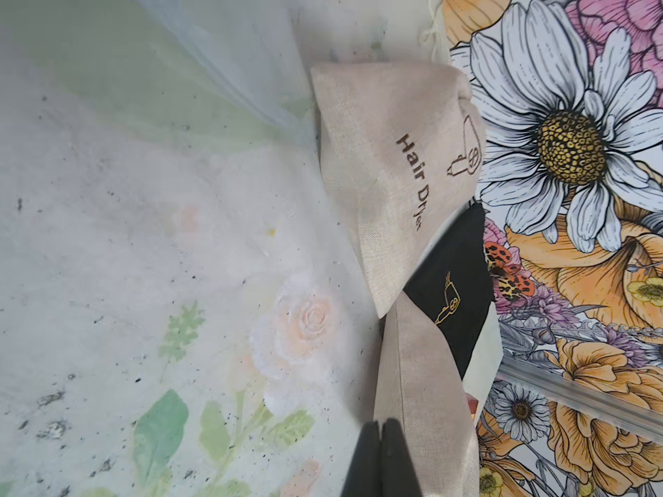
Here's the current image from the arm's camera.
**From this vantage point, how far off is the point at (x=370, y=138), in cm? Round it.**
24 cm

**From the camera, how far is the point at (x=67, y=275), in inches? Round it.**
7 in

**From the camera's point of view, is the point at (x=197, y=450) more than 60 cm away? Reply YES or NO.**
NO

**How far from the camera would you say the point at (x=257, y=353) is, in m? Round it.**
0.28 m

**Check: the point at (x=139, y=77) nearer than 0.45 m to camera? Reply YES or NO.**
YES

